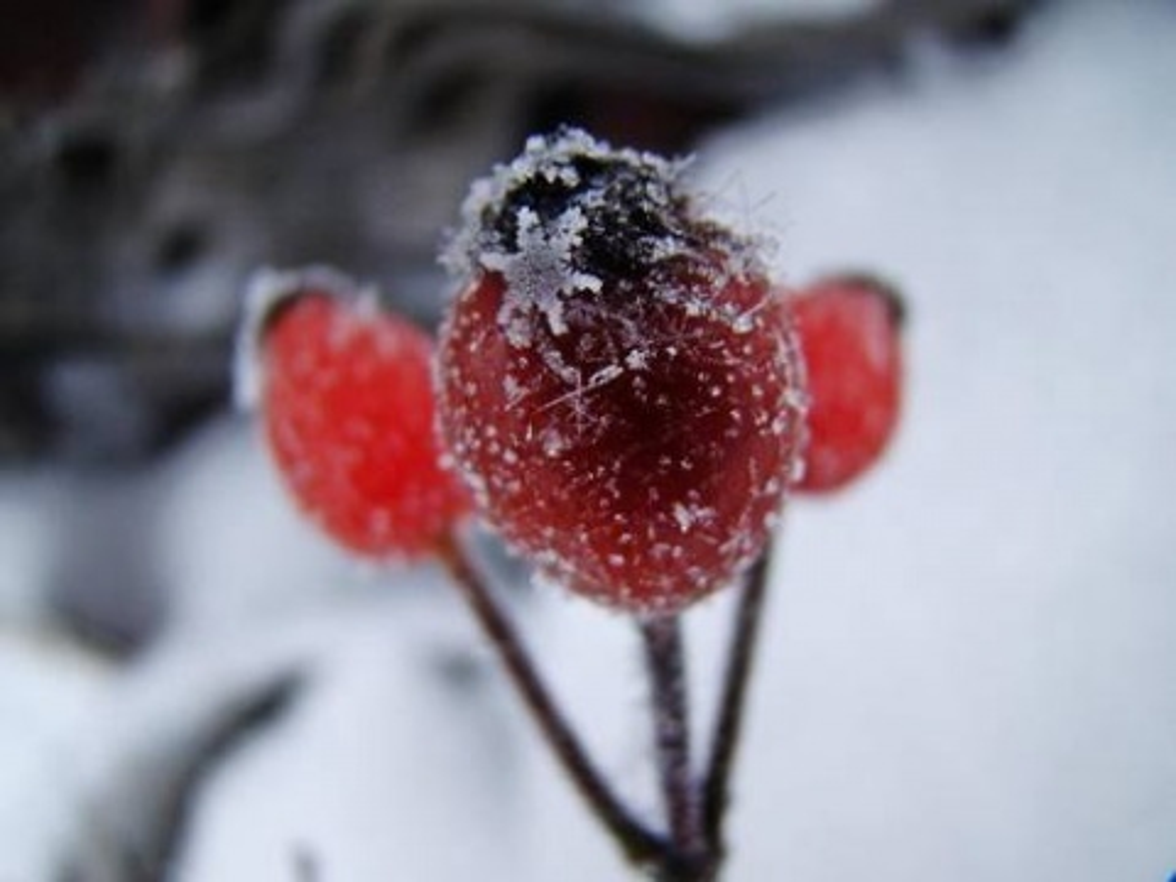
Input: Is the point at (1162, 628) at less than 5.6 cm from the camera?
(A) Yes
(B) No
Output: B
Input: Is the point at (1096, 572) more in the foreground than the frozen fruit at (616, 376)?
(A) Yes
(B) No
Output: B
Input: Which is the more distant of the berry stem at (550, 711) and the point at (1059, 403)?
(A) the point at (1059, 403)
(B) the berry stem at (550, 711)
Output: A
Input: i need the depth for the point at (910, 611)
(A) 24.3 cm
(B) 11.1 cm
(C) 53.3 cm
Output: B
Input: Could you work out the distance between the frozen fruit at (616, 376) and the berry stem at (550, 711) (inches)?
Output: 0.9 in.
